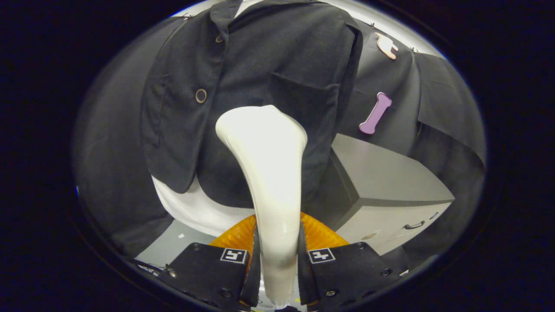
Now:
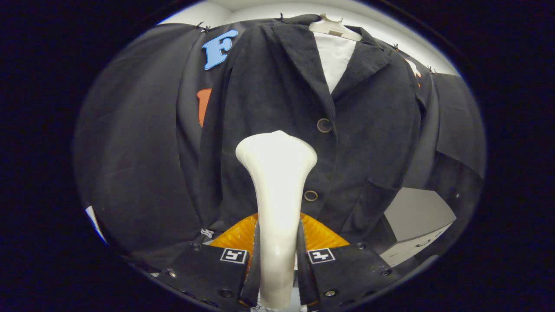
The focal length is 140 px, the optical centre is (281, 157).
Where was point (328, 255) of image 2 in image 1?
on the gripper
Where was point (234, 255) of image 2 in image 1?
on the gripper
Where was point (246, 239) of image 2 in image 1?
on the gripper
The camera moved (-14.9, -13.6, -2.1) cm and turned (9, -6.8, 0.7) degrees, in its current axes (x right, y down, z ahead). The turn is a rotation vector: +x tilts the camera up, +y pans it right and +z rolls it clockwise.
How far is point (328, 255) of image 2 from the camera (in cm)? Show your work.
Same point in image 1: it moves with the camera, so can't triangulate
Depth by eye ≈ 5.8 cm
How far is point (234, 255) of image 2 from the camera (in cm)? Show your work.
Same point in image 1: it moves with the camera, so can't triangulate
Depth by eye ≈ 5.8 cm
